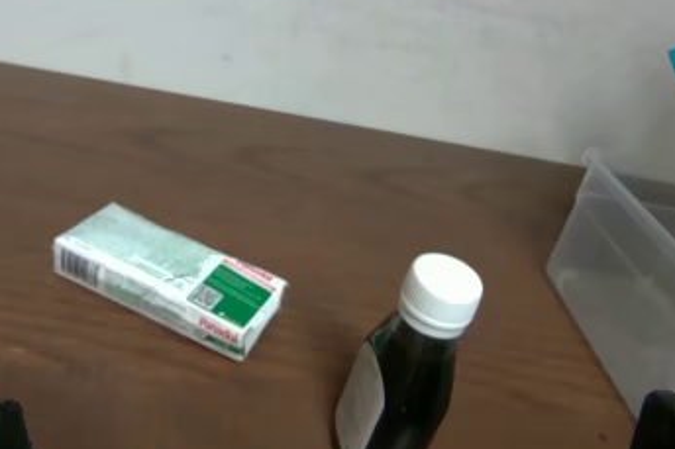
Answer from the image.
Question: Work out how long the box at pixel x=201, y=291 is.
[1] 12.3 cm
[2] 7.6 cm
[3] 4.7 cm
[4] 2.9 cm
Answer: [1]

Question: Which of the bottle and the box at pixel x=201, y=291 is at the front, depth-wise?
[1] the box
[2] the bottle
Answer: [2]

Question: Looking at the box at pixel x=201, y=291, how wide is it?
[1] 4.8 cm
[2] 2.6 cm
Answer: [1]

Question: How wide does the white cap measure?
[1] 1.8 cm
[2] 2.9 cm
[3] 7.7 cm
[4] 4.7 cm
Answer: [2]

Question: The white cap — depth?
[1] 14.4 cm
[2] 8.5 cm
[3] 24.3 cm
Answer: [3]

